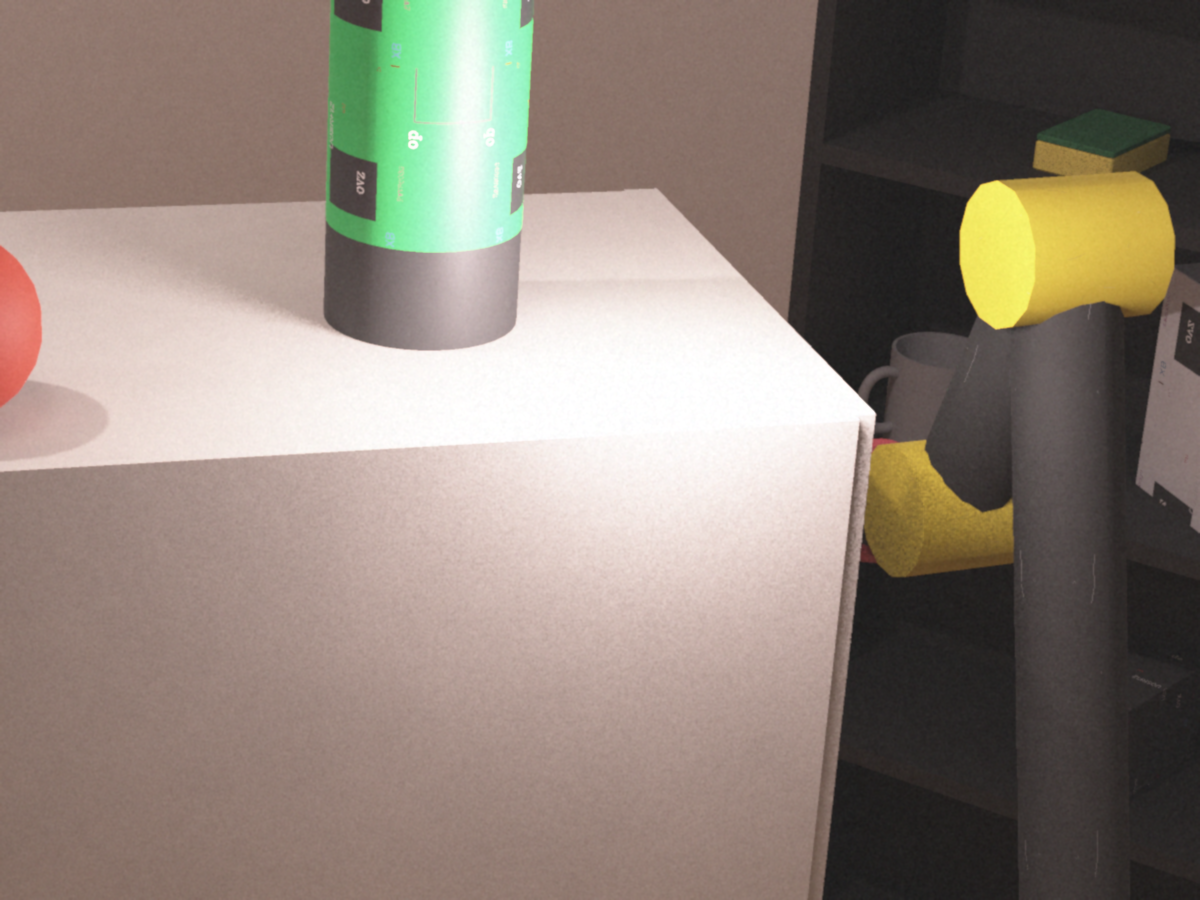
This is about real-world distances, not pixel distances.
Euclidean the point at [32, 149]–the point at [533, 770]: 115 inches.
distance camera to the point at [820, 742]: 42 inches.
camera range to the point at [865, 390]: 98 inches.
